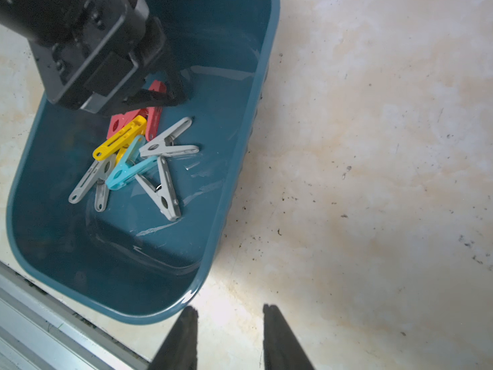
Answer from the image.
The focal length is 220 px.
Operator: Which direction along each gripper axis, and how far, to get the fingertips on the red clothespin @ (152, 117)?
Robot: 3.1 in left / 1.6 in up / 6.0 in forward
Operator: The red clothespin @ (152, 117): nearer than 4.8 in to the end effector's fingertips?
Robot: no
